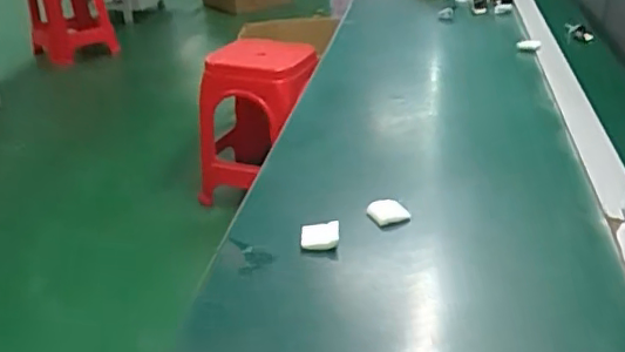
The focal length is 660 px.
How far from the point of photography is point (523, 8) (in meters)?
1.733

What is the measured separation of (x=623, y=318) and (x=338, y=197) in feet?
1.062

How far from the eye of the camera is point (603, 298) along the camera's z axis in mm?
562

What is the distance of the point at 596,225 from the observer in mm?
664

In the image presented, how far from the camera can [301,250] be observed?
647 millimetres

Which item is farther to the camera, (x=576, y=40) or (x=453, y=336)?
(x=576, y=40)

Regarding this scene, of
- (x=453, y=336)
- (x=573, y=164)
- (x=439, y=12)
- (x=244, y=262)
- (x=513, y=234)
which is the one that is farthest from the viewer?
(x=439, y=12)

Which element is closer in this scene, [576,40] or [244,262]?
[244,262]

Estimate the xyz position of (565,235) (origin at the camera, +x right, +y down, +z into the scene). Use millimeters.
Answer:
(267, 62, 675)

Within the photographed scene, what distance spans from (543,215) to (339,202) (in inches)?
9.46

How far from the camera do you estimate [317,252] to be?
645mm

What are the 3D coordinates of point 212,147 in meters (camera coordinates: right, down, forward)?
(-0.320, -0.092, 2.203)

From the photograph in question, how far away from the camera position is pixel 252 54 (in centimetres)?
206.0

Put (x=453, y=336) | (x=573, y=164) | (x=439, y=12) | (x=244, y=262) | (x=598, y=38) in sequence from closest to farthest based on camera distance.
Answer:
1. (x=453, y=336)
2. (x=244, y=262)
3. (x=573, y=164)
4. (x=598, y=38)
5. (x=439, y=12)

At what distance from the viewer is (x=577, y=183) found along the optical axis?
2.499ft

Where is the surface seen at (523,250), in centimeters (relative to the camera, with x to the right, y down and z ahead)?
(22.1, 7.8, 67.4)

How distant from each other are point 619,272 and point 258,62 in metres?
1.592

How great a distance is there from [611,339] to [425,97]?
22.75 inches

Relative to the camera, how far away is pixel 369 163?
0.821 meters

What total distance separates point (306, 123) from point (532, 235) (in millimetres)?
361

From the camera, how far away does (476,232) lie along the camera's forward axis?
2.313ft

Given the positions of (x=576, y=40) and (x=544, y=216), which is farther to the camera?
(x=576, y=40)

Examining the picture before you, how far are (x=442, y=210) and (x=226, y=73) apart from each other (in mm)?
1364
